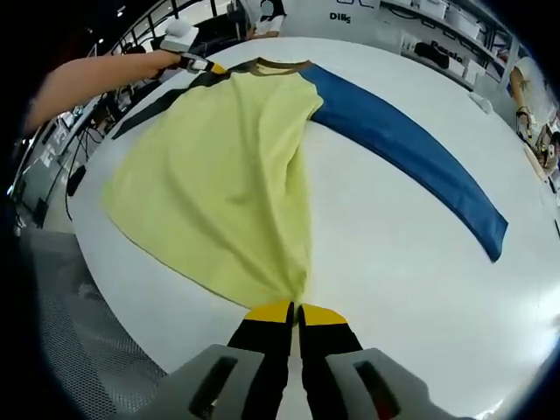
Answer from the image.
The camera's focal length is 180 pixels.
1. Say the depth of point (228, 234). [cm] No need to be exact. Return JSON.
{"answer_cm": 13}
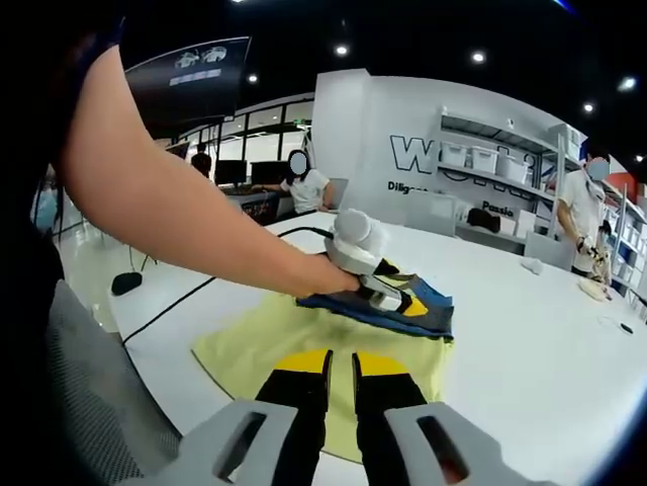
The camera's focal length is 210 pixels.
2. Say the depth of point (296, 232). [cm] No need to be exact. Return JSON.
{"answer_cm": 84}
